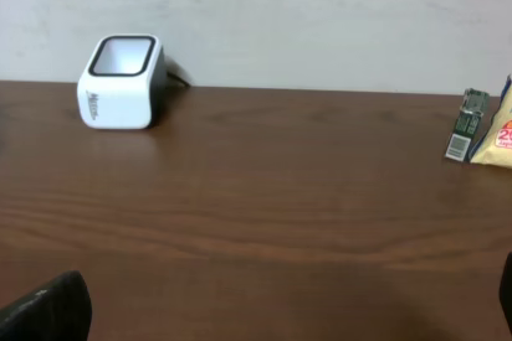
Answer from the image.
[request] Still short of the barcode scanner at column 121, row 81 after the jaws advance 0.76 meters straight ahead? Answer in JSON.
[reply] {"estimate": false}
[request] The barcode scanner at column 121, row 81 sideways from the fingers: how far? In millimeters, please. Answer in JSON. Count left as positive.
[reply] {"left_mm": 191}
